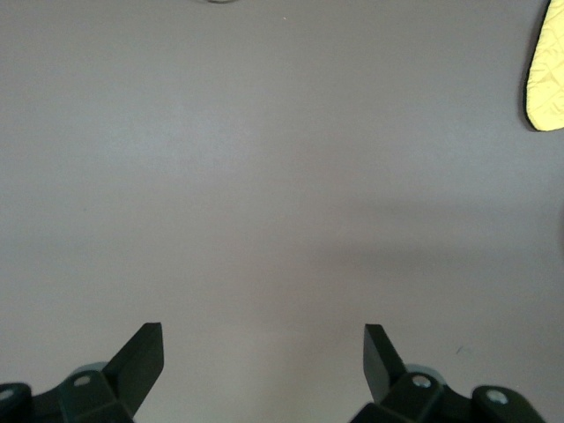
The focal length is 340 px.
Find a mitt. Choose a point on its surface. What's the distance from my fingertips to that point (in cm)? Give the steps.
Where the fingertips would meet: at (263, 344), depth ≈ 16.4 cm
Mitt: at (548, 75), depth ≈ 56.5 cm
Ahead = object depth - fingertip depth = 56.5 - 16.4 = 40.1 cm
Right of the fingertips ≈ 45.0 cm
Down from the fingertips ≈ -29.6 cm
Straight-line distance = √(ahead² + right² + down²) = √(40.1² + 45.0² + (-29.6)²) = 67.2 cm
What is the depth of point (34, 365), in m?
0.672
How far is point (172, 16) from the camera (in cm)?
57.7
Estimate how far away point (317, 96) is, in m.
0.590
